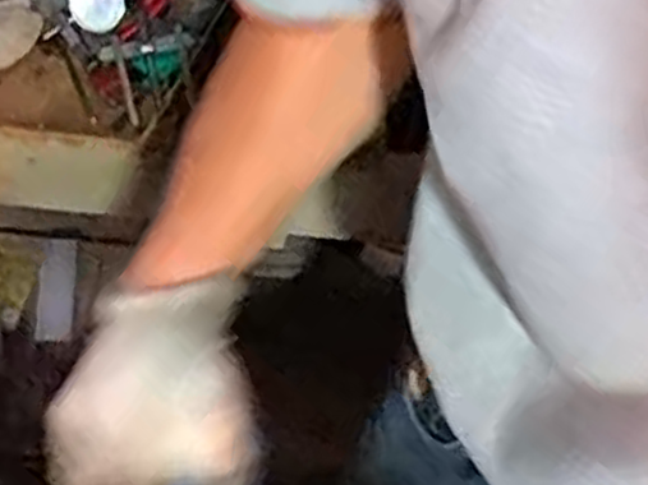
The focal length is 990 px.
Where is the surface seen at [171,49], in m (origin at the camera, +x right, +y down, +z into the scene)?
(-0.155, -0.197, 0.994)

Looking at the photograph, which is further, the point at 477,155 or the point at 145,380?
the point at 145,380

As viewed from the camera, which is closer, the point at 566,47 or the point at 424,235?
the point at 566,47

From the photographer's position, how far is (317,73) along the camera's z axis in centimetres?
47.3

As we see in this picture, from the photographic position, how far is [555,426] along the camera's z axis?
425 millimetres

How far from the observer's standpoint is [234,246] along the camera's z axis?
446mm

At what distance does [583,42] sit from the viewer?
283mm

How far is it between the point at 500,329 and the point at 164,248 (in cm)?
16.4

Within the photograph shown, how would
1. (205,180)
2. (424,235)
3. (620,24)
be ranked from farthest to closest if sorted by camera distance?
1. (424,235)
2. (205,180)
3. (620,24)

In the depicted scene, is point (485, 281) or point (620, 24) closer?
point (620, 24)

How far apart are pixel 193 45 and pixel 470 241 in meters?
0.593

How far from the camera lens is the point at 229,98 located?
469 millimetres

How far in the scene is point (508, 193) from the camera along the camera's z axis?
1.123 feet

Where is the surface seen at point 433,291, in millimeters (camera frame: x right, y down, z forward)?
(53, 24, 503)

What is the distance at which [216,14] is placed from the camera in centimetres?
105.7

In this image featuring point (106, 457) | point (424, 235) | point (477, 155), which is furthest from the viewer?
point (424, 235)

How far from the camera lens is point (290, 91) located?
1.535ft

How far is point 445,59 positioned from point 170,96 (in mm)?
686

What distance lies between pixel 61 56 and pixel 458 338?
2.184ft

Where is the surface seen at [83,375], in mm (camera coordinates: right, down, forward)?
(-108, 60, 434)

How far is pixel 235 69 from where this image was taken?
18.90 inches

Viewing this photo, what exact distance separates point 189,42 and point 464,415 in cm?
62.8

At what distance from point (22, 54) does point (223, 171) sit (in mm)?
671
